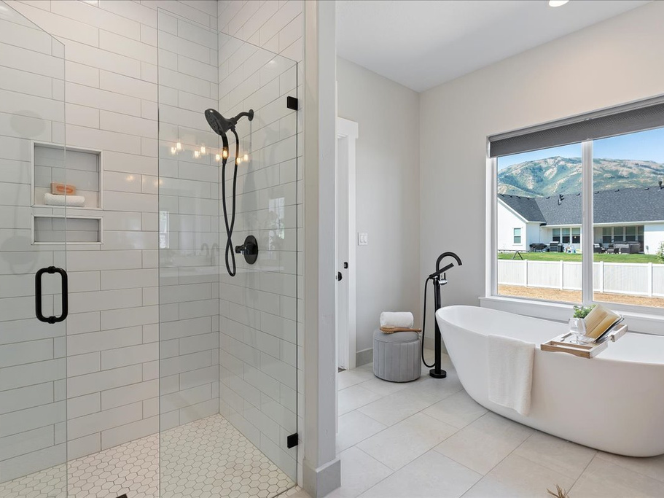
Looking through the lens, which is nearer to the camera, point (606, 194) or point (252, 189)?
point (252, 189)

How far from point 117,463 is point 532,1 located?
3.92m

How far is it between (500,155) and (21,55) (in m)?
3.51

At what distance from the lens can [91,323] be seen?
6.85ft

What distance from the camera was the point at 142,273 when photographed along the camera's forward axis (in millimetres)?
2256

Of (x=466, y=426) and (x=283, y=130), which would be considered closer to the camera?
(x=283, y=130)

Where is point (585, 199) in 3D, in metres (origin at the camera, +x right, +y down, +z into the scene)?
(2.14, -0.42, 3.02)

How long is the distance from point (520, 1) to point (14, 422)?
375 cm

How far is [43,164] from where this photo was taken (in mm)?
1617

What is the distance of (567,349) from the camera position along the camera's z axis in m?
2.00

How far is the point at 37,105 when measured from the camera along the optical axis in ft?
5.15

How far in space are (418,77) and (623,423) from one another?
3.33 m

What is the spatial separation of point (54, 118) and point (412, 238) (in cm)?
323

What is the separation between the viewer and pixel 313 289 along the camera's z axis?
1.73 meters

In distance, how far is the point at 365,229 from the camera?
140 inches

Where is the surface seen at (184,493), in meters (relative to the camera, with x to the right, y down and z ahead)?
(-0.66, 1.08, 1.63)

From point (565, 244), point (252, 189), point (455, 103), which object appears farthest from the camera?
point (455, 103)

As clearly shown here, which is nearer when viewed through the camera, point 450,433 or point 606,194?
point 450,433

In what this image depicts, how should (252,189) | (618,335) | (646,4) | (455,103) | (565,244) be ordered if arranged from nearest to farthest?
1. (252,189)
2. (618,335)
3. (646,4)
4. (565,244)
5. (455,103)

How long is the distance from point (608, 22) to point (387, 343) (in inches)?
119

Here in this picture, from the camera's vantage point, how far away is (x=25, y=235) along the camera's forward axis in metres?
1.55

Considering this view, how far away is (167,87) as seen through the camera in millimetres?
1652

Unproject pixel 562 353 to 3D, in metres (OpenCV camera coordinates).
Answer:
(1.31, 0.60, 2.04)
